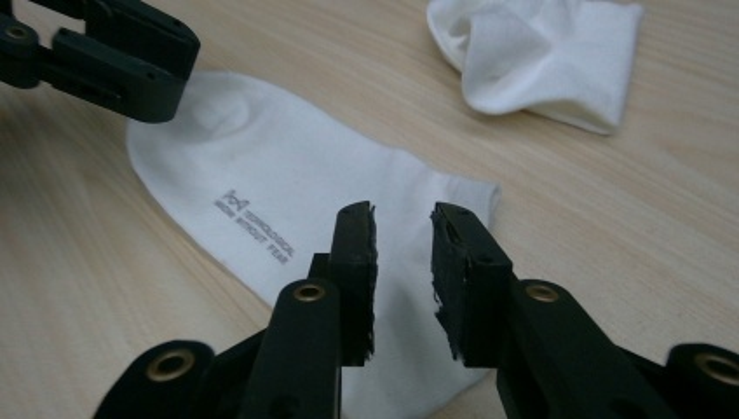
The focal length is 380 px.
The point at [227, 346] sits 13.0 centimeters from the camera.
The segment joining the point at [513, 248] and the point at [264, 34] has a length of 18.3 centimeters.
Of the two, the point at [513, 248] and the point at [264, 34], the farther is the point at [264, 34].
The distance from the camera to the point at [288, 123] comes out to 17.5 centimeters.
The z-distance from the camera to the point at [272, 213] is 15.6 centimeters.
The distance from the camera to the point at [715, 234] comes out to 13.6 centimeters.
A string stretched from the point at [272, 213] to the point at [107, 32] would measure 10.0 centimeters.
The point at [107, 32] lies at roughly 15.3 centimeters from the camera.
